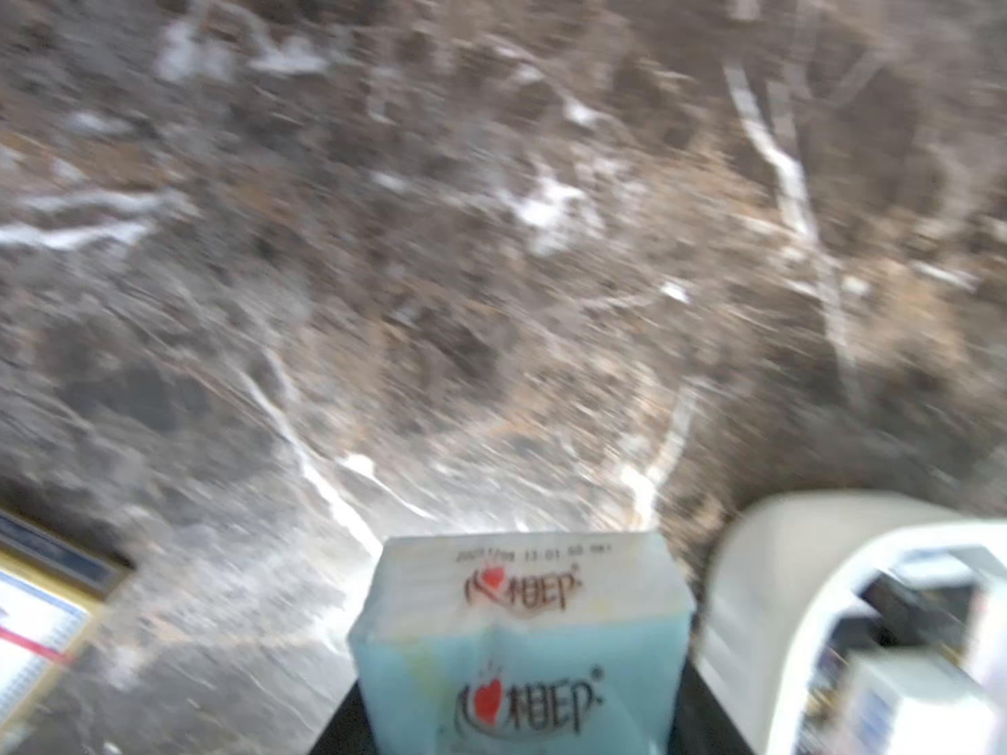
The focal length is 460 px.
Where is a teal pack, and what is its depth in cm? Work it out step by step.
Position in the image: (520, 638)
Endpoints: (359, 675), (679, 675)
Apparent size = 679 − 359 = 320 px
Actual size ≈ 4.6 cm
Distance from the camera = focal length × actual size ÷ apparent size = 460 × 4.6 ÷ 320 = 6.6 cm
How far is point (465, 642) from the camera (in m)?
0.063
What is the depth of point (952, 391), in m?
0.260
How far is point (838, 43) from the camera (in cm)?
19.6
